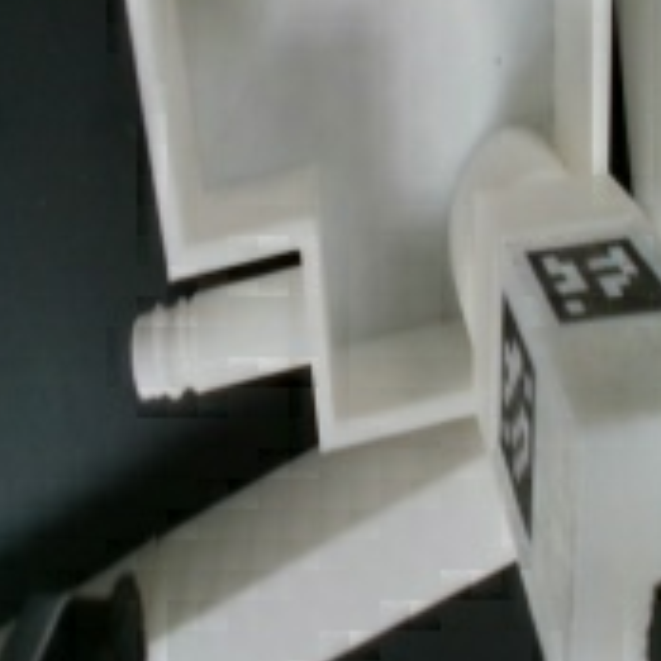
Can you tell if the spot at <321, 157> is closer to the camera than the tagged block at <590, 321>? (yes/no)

No.

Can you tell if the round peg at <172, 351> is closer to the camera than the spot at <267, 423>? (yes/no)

Yes.

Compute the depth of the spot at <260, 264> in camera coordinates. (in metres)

The depth is 0.169 m.

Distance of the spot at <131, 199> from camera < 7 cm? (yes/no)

No.

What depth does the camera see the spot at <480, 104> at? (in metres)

Looks like 0.158 m.

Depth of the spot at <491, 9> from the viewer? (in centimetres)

Somewhere near 15.3 cm.

